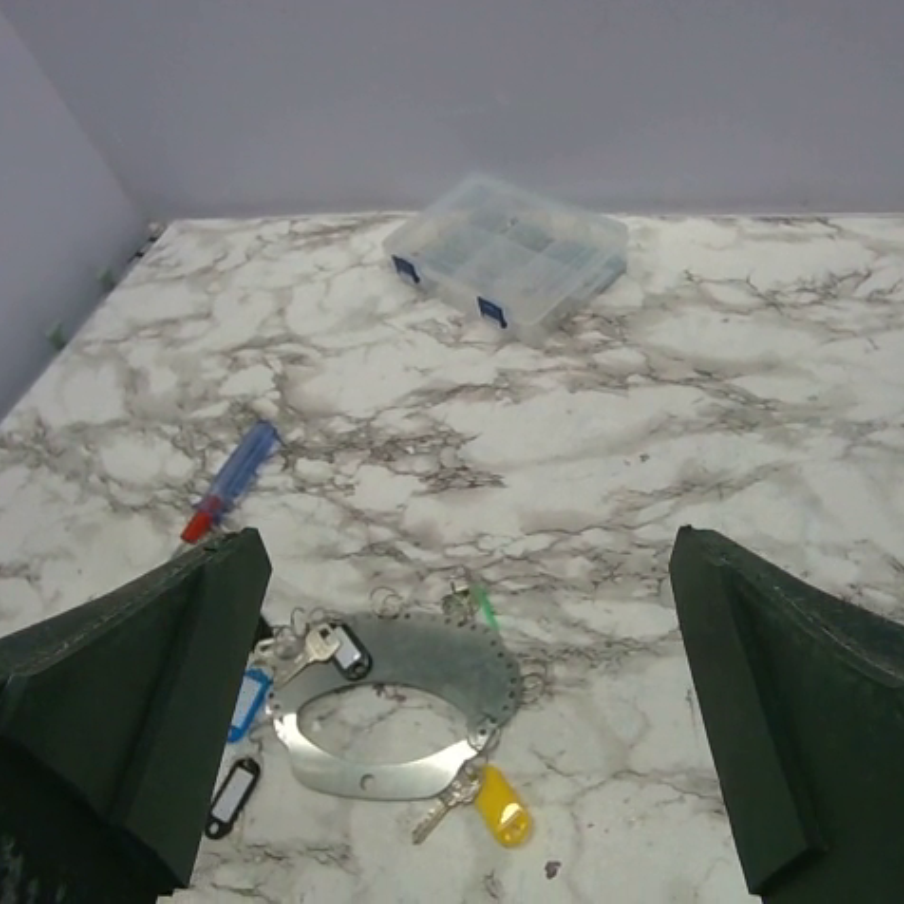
Compared with the jaws, is the yellow-tagged key on the left or the right?
(a) left (b) right
b
What's the distance from my viewpoint to the yellow-tagged key?
(a) 21.4 cm (b) 41.6 cm
b
